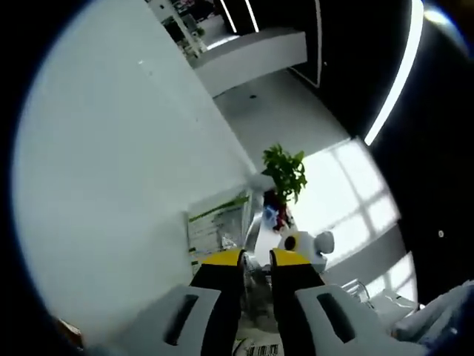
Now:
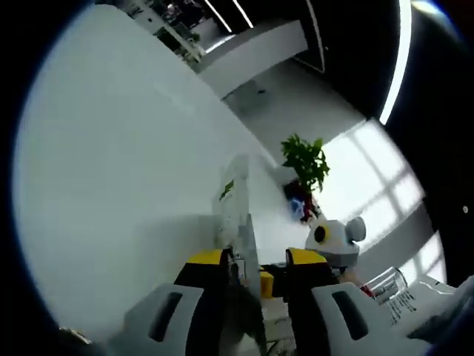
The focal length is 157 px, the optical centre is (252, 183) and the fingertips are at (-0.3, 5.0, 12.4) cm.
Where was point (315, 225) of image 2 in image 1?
[287, 234]
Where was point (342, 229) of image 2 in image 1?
[311, 241]
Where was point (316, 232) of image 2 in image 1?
[287, 241]
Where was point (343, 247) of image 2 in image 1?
[311, 257]
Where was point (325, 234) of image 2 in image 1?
[295, 244]
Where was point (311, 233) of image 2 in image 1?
[282, 242]
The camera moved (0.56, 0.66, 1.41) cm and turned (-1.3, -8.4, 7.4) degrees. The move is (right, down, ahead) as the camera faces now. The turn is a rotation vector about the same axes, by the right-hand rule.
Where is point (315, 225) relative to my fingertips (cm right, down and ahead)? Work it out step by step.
Match in image 1: (287, 234)
Lens distortion: small
With the camera's turn undone = (287, 234) rotated by (1.3, 8.4, -7.4) degrees = (318, 226)
Shift in x = 318 - 315 = 3 px, too small to triangulate
Estimated depth ~ 20.5 cm
Right of the camera ~ 9.0 cm
Down from the camera ~ 5.9 cm
From the fingertips = (right, down, depth) - fingertips = (9.0, 5.9, 20.5) - (-0.3, 5.0, 12.4) = (9.3, 0.9, 8.1) cm
Between the fingers? no
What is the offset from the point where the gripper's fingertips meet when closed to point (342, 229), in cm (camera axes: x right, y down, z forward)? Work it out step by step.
Match in image 1: (311, 241)
Lens distortion: too large to triangulate
Estimated depth ~ 17.2 cm
Right of the camera ~ 11.5 cm
Down from the camera ~ 6.0 cm
From the fingertips = (right, down, depth) - fingertips = (11.5, 6.0, 17.2) - (-0.3, 5.0, 12.4) = (11.8, 1.0, 4.8) cm
Between the fingers? no
